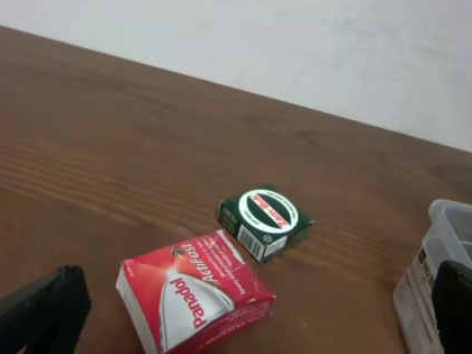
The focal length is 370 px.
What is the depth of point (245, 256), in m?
0.32
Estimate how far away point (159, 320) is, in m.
0.21
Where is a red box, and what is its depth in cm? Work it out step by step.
Location: (196, 293)
Edges: (132, 319), (249, 267)
Span in the image = sqrt((249 - 132)^2 + (319 - 267)^2) = 128 px
Real span ≈ 8.3 cm
Depth = focal length * real span / span in the image = 370 * 8.3 / 128 = 24.0 cm
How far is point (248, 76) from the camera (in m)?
0.59
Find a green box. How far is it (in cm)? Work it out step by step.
Location: (263, 219)
Edges: (240, 196), (290, 246)
Span in the image = sqrt((290 - 240)^2 + (246 - 196)^2) = 71 px
Real span ≈ 6.4 cm
Depth = focal length * real span / span in the image = 370 * 6.4 / 71 = 33.4 cm
